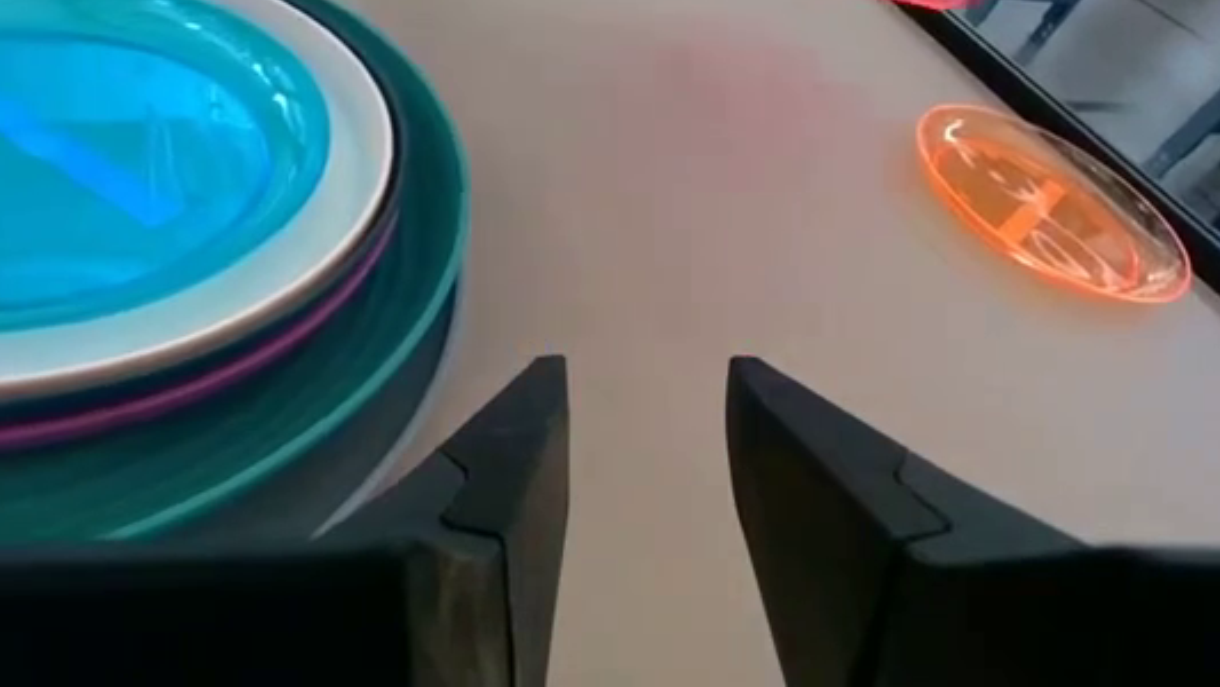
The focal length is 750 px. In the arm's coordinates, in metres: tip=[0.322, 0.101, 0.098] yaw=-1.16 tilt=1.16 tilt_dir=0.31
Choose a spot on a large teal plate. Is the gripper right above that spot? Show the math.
Large teal plate: pixel (127, 484)
Where the gripper would land: (524, 656)
Error right in the image: about -0.095 m
Error up in the image: about 0.019 m
Image right, in the arm's axes = (cos(yaw), sin(yaw)) = (cos(-1.16), sin(-1.16)) = (0.399, -0.917)
Image up, in the arm's axes = (-sin(yaw), cos(yaw)) = (0.917, 0.399)
Move = error right * image right + error up * image up = -0.095 * (0.399, -0.917) + 0.019 * (0.917, 0.399) = (-0.020, 0.095) m
Target = tip + move = (0.322, 0.101) + (-0.020, 0.095) = (0.302, 0.196) m
Distance to move = sqrt((-0.020)^2 + 0.095^2) = 0.097 m
Lined up (within 0.02 m)? 0.097 >= 0.02, so no
